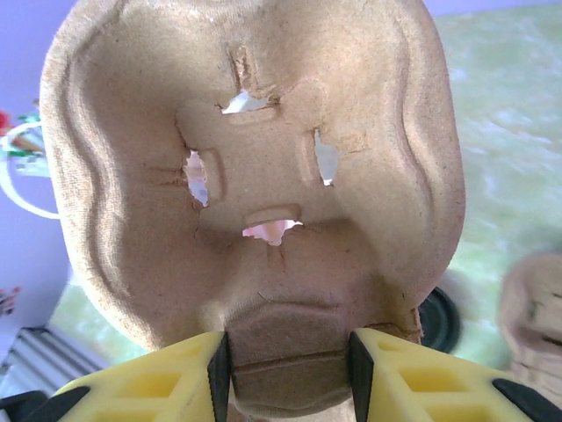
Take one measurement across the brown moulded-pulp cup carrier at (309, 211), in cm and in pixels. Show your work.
Physical size ≈ 10.3 cm
Opposite edges: (60, 211), (464, 211)
Size in pixels = 464 - 60 = 404 px
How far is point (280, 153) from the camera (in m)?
0.118
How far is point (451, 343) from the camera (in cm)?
34.3
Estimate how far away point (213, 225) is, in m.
0.112
